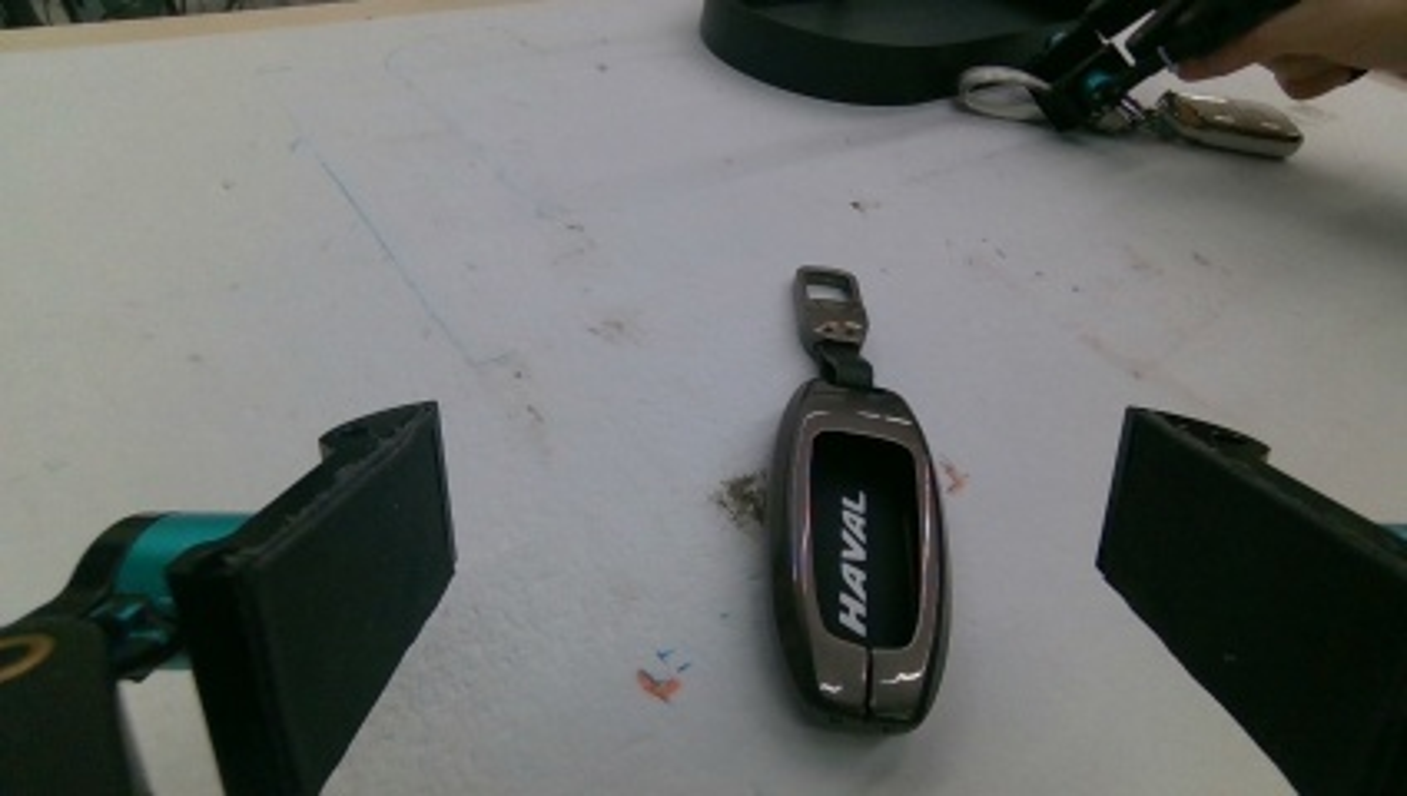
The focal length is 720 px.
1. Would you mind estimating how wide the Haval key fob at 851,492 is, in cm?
For the Haval key fob at 851,492, the width is 4.2 cm.
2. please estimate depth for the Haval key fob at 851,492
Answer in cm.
The camera sees the Haval key fob at 851,492 at a depth of 17.8 cm.
